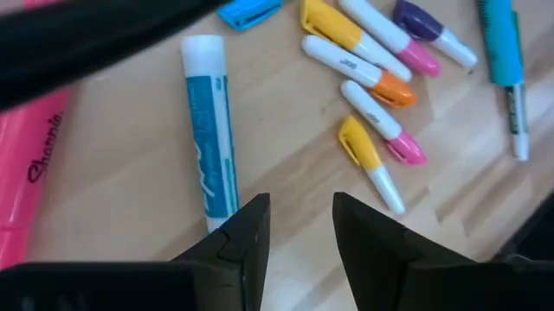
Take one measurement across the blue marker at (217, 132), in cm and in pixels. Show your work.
True span ≈ 1.6 cm
Opposite edges: (194, 134), (231, 131)
Apparent span = sqrt((231 - 194)^2 + (134 - 131)^2) = 37 px
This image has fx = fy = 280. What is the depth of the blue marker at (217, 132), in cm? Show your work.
Depth = focal length * true span / apparent span = 280 * 1.6 / 37 = 12.1 cm
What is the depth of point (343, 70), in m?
0.159
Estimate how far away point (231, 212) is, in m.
0.134
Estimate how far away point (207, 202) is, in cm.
13.2
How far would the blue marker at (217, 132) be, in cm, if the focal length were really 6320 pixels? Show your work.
Depth = focal length * true span / apparent span = 6320 * 1.6 / 37 = 273.3 cm
